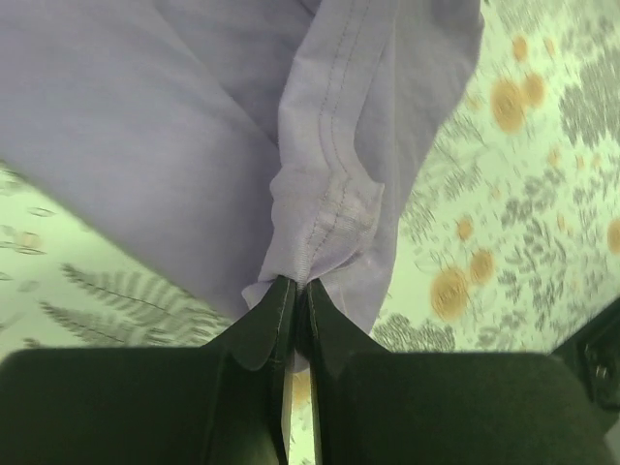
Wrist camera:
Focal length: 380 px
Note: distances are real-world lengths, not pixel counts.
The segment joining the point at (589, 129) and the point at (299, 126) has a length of 0.375 m.
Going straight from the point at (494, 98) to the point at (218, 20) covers 0.236 m.
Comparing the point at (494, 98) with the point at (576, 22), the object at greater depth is the point at (576, 22).
